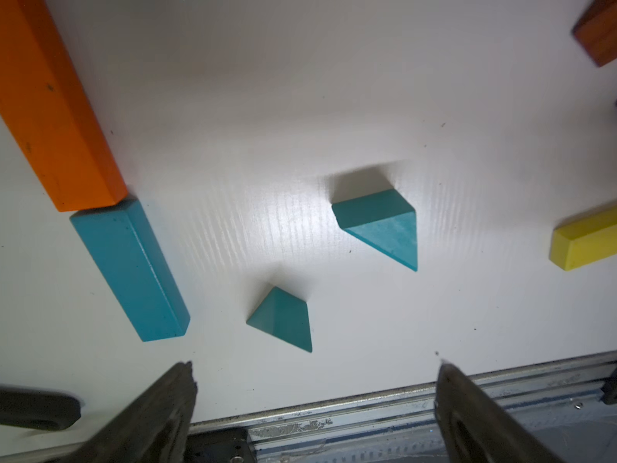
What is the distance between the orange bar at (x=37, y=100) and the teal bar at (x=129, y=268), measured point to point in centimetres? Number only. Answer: 8.2
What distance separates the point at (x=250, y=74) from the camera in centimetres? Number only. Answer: 12.3
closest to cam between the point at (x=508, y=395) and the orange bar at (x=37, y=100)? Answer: orange bar at (x=37, y=100)
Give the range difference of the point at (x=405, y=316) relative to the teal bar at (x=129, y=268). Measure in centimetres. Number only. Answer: 6.1
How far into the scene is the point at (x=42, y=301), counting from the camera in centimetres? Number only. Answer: 17.4
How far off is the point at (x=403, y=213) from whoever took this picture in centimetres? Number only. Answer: 13.5
